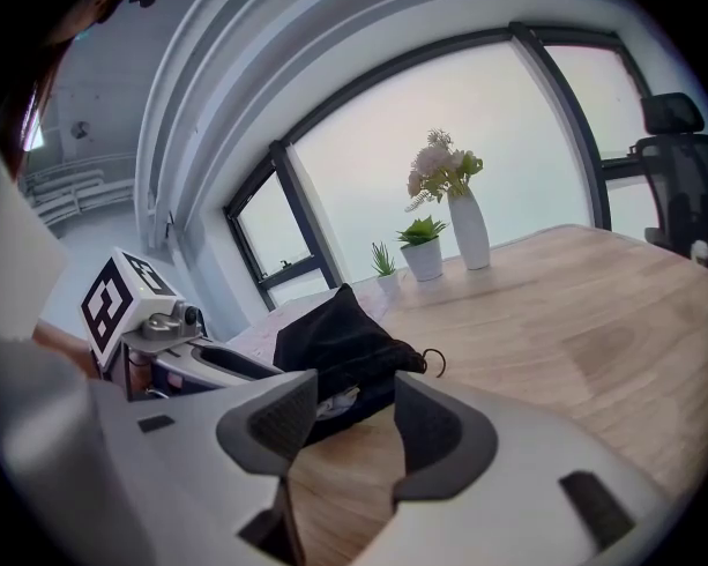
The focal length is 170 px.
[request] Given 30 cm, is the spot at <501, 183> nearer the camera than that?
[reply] No
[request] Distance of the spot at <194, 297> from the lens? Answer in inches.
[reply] 65.4 in
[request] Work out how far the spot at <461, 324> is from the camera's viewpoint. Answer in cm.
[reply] 23.0 cm
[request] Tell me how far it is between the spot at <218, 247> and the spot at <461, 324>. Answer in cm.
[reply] 192.1 cm
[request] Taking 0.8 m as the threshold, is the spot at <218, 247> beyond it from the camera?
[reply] Yes
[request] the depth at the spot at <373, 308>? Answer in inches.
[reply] 16.4 in
